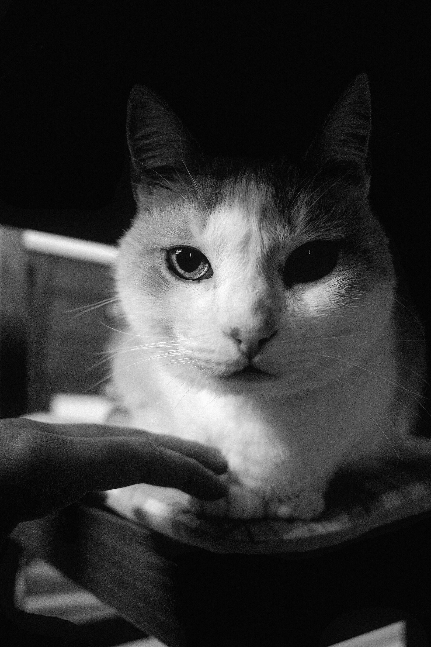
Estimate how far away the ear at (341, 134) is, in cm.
28.5
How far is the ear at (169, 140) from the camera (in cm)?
28.5
